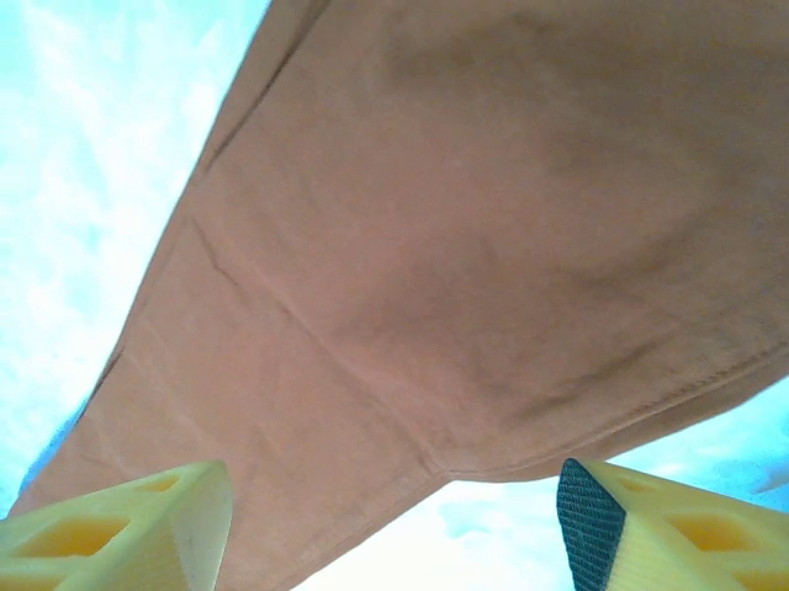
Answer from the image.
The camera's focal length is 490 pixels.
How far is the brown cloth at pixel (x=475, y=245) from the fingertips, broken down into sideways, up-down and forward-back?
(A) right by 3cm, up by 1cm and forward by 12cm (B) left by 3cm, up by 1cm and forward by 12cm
A
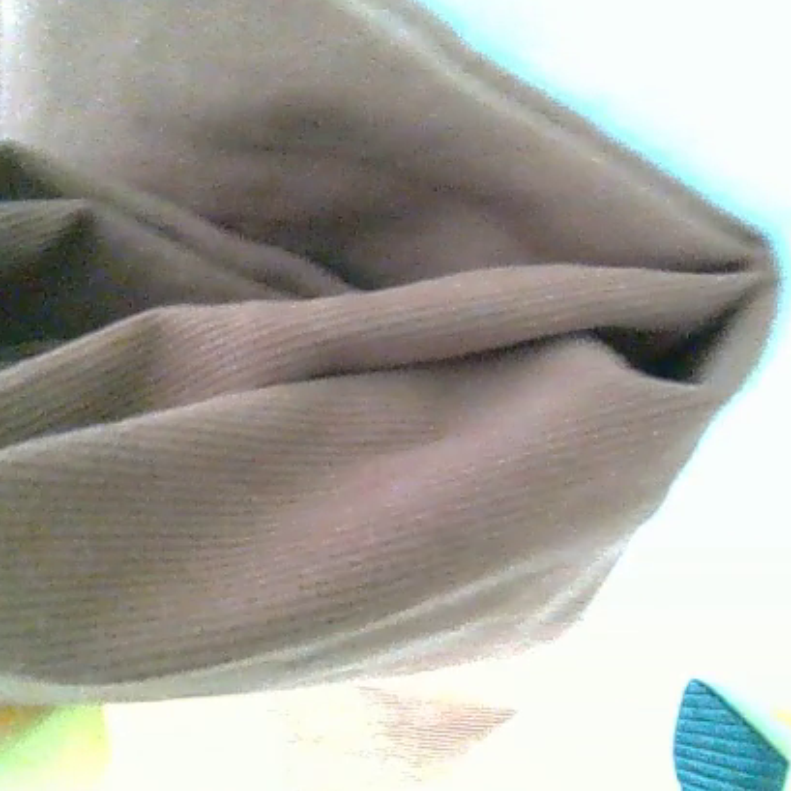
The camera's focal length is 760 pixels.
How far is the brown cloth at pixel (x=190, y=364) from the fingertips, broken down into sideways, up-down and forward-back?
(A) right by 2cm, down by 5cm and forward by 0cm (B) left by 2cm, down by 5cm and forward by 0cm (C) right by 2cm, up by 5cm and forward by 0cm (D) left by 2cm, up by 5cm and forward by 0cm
D
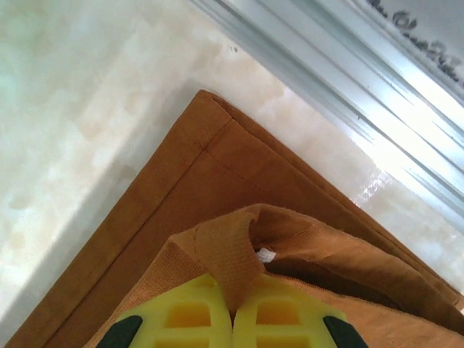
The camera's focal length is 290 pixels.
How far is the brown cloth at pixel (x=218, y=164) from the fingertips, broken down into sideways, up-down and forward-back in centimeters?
Left by 1cm, up by 2cm and forward by 6cm.
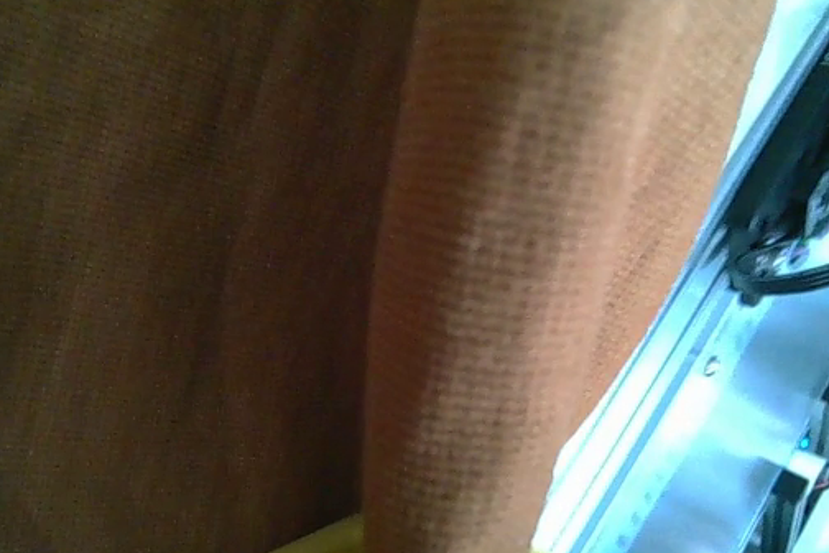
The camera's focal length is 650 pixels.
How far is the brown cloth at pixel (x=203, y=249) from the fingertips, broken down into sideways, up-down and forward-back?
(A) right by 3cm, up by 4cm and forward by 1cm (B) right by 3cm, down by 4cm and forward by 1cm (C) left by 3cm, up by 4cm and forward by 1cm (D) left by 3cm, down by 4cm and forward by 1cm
C
